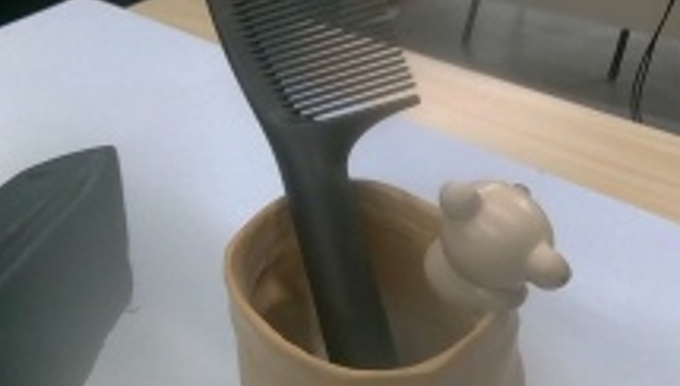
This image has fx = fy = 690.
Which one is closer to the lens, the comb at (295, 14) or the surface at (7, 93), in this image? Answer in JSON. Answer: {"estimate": "comb at (295, 14)"}
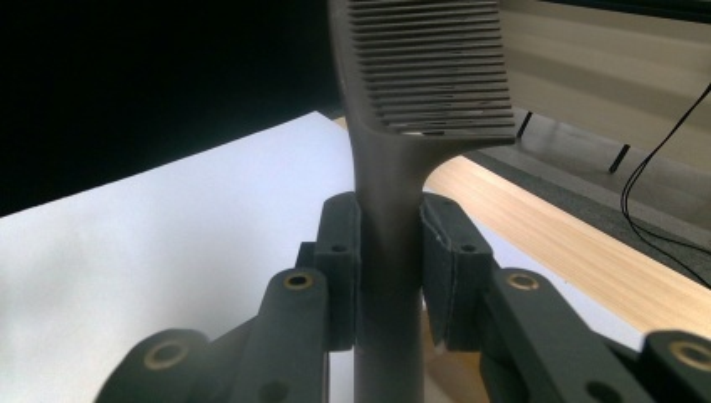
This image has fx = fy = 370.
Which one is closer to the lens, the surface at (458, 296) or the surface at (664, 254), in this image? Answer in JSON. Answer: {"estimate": "surface at (458, 296)"}
